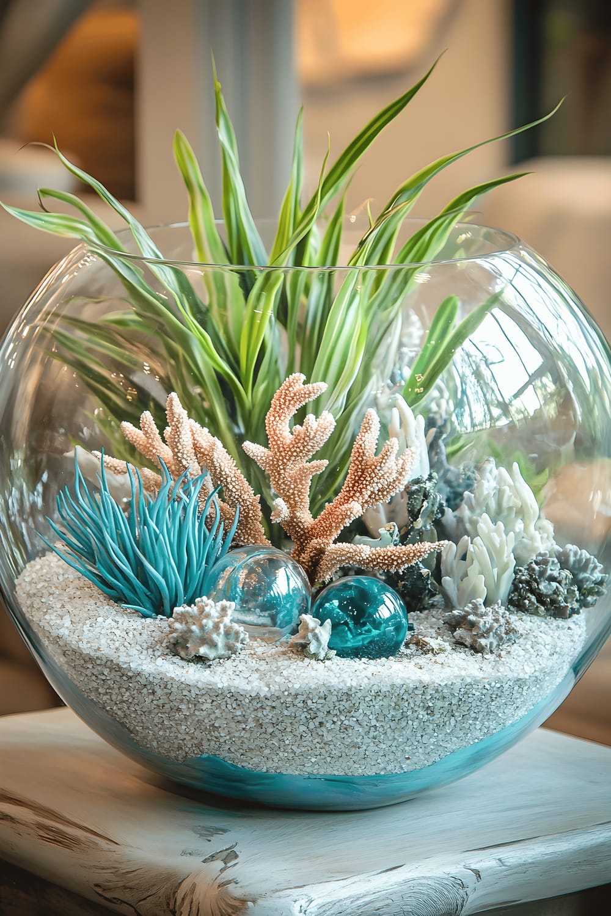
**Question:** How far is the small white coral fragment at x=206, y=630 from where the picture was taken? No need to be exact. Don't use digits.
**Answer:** Seventy-three centimetres

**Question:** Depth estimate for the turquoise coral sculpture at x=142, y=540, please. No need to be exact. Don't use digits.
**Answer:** Seventy-six centimetres

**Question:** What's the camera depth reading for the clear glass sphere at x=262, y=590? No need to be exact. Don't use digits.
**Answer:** Seventy-five centimetres

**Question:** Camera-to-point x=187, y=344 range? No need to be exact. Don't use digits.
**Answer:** Eighty-one centimetres

